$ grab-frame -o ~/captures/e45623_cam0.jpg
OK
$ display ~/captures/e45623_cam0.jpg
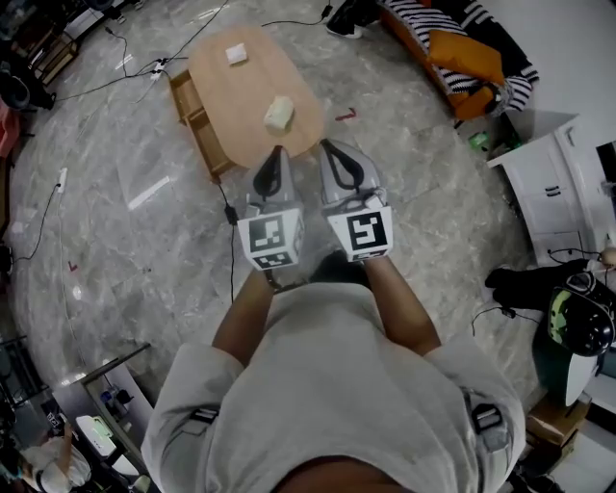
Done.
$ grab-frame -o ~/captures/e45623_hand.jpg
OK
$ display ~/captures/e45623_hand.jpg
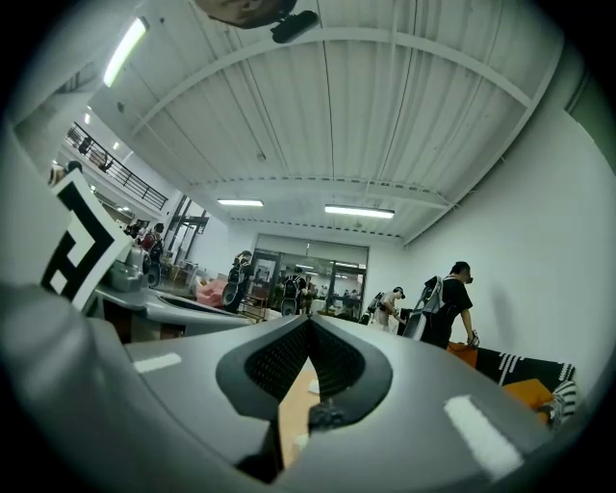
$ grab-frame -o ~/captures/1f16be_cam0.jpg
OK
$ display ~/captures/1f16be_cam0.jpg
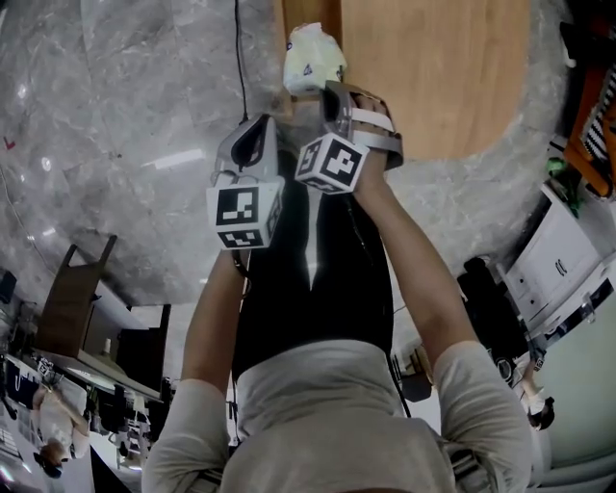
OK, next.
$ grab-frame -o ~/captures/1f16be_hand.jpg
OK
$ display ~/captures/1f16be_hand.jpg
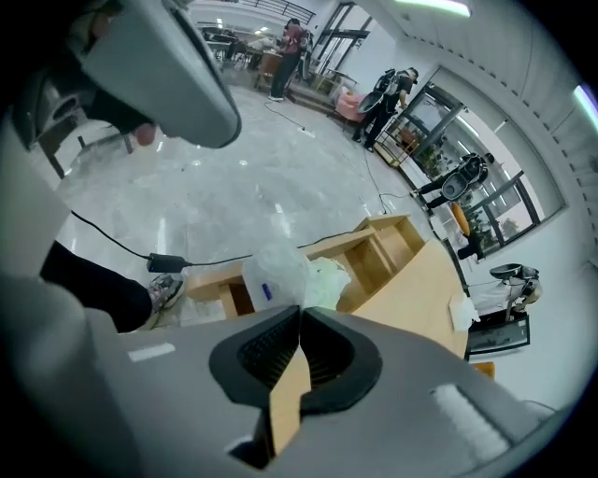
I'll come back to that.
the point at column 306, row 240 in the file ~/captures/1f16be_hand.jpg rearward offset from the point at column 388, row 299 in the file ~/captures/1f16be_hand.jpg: 0.54 m
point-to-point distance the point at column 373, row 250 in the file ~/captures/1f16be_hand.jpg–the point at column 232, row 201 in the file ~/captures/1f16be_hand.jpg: 0.68 m
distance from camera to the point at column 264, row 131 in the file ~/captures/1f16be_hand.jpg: 1.14 m
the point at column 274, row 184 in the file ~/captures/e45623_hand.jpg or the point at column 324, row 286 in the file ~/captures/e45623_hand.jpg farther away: the point at column 324, row 286 in the file ~/captures/e45623_hand.jpg
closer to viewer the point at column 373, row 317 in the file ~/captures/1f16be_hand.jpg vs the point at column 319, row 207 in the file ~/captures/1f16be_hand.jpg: the point at column 373, row 317 in the file ~/captures/1f16be_hand.jpg
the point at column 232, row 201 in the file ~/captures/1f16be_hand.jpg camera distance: 0.68 m
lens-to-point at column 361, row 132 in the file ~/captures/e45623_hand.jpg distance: 1.32 m
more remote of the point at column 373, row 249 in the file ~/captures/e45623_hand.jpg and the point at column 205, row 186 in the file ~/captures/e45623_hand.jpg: the point at column 373, row 249 in the file ~/captures/e45623_hand.jpg
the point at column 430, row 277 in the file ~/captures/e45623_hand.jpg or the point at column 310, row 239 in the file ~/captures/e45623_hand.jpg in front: the point at column 430, row 277 in the file ~/captures/e45623_hand.jpg
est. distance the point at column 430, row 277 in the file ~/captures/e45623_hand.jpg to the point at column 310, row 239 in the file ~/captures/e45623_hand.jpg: 2.95 m
